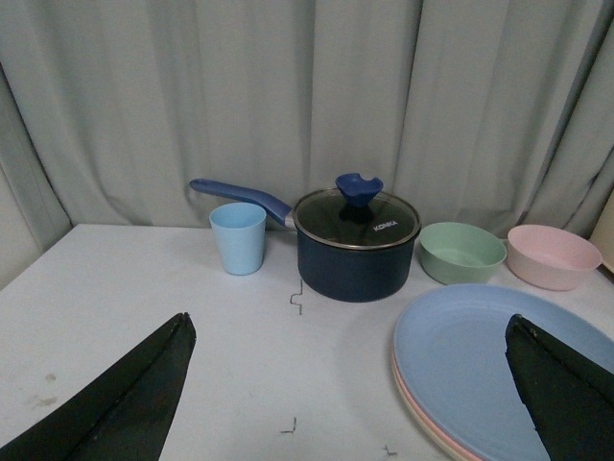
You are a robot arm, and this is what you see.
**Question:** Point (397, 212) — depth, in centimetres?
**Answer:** ~51.2 centimetres

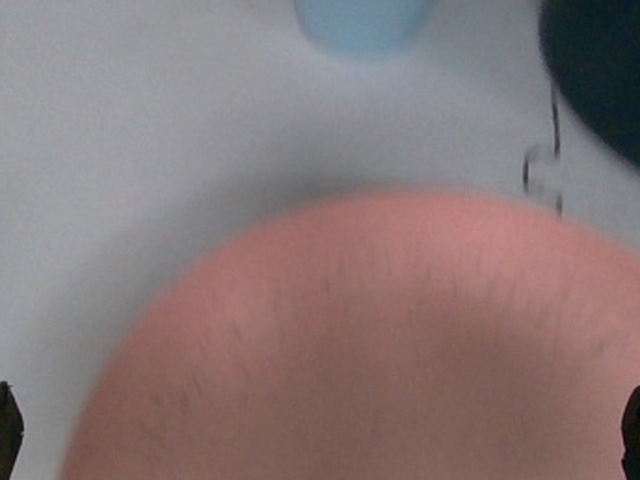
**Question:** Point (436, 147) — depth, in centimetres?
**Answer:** ~31.4 centimetres

